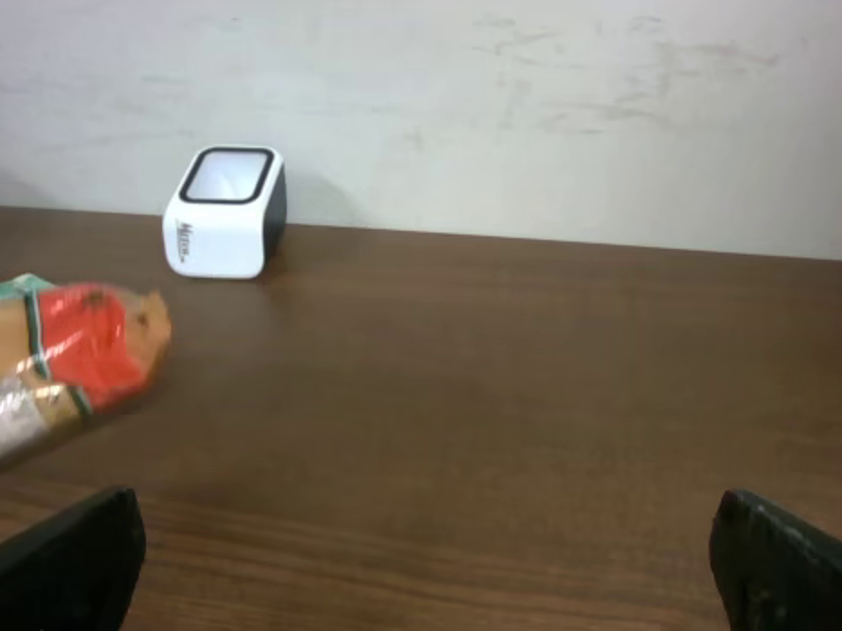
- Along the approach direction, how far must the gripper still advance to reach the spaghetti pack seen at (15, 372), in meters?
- I'd say 0.184 meters.
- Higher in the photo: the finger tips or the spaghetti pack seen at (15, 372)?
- In the photo, the spaghetti pack seen at (15, 372) appears higher than the finger tips.
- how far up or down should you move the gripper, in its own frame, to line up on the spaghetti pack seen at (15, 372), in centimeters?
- Move the gripper 8.5 centimeters down.
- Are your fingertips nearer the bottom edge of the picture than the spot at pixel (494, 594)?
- No.
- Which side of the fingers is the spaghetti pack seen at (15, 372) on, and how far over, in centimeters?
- Maybe 21.2 centimeters to the left.
